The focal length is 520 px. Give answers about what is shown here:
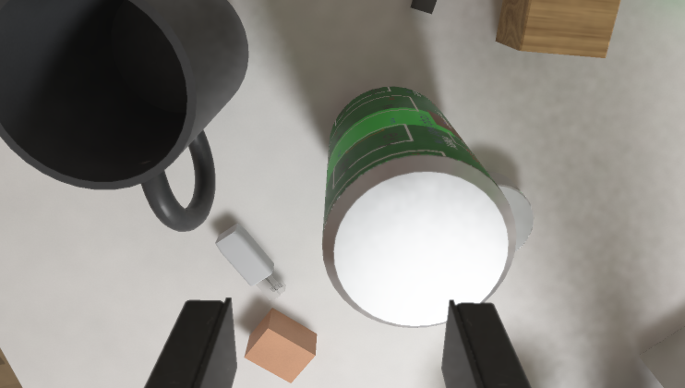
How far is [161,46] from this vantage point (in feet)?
0.855

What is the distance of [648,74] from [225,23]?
217 millimetres

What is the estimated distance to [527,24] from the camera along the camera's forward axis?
223 millimetres

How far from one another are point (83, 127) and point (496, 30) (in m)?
0.198

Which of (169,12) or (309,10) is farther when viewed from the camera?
(309,10)

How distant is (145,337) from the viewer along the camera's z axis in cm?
33.4

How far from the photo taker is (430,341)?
33.6 centimetres

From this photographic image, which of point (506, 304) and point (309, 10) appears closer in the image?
point (309, 10)

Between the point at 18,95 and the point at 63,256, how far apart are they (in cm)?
15.4

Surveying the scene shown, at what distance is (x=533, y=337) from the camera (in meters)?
0.335

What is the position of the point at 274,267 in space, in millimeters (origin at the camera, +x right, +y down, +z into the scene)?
(-41, 44, 314)

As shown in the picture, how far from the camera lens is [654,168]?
0.291 m

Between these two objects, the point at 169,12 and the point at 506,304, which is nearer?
the point at 169,12

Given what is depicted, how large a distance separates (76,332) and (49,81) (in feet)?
0.625

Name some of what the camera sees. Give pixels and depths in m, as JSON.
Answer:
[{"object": "can", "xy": [410, 212], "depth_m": 0.167}, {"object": "plug", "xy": [250, 260], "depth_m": 0.298}, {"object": "mug", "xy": [112, 78], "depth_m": 0.256}, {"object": "cube", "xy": [560, 10], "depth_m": 0.221}, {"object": "block", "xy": [281, 345], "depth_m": 0.311}]

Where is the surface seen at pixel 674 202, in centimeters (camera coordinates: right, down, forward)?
(19.3, 0.5, 29.9)

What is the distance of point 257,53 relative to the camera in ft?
0.873

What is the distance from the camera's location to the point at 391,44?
0.265 m
